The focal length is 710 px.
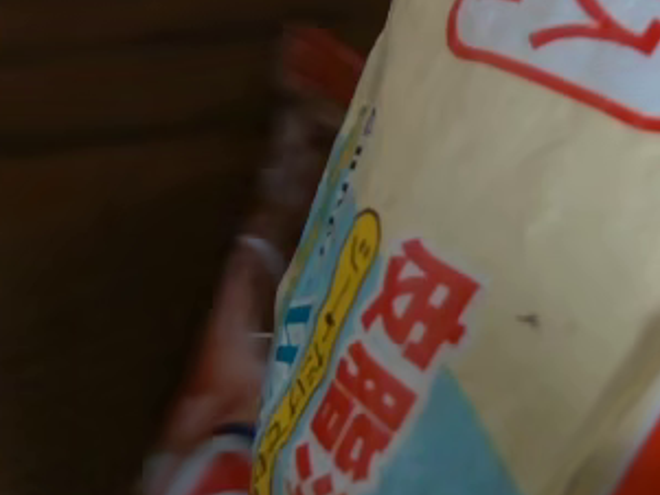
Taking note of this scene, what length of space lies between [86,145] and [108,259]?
0.022m

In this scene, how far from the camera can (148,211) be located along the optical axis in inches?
5.82

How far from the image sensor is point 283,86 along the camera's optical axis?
151 millimetres

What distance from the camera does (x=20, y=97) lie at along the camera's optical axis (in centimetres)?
14.6

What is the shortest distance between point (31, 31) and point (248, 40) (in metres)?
0.040

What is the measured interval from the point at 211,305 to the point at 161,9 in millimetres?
60

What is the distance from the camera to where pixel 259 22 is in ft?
0.497

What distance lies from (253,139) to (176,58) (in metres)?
0.022

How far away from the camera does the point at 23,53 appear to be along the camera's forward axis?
146 millimetres

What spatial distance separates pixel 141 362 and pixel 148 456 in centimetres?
1.9

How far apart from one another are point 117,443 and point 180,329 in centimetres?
2.6

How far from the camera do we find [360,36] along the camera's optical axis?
0.505 ft

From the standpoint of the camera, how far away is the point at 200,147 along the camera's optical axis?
149 mm

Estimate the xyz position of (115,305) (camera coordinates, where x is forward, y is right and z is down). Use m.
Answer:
(0.147, -0.042, 0.012)

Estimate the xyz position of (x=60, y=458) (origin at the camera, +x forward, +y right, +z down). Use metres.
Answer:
(0.145, -0.052, 0.041)

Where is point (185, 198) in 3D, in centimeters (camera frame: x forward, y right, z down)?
(14.9, -2.8, -1.0)

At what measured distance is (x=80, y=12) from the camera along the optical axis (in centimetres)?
14.7

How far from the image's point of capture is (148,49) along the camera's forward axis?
149 millimetres
